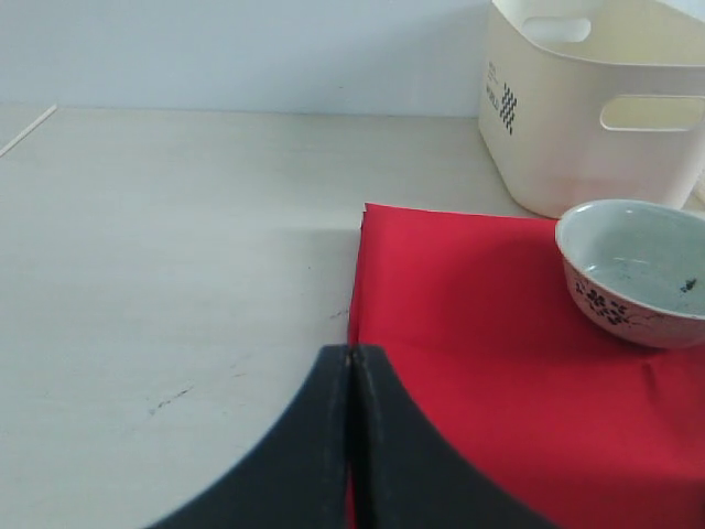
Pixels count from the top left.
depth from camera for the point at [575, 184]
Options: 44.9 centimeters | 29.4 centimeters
44.9 centimeters
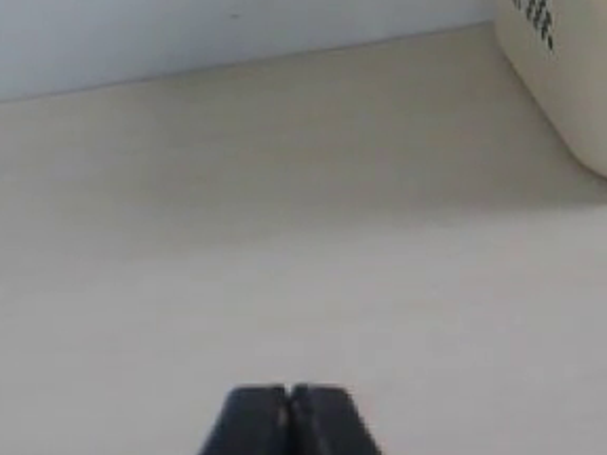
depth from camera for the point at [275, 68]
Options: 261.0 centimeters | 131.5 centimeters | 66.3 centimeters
66.3 centimeters
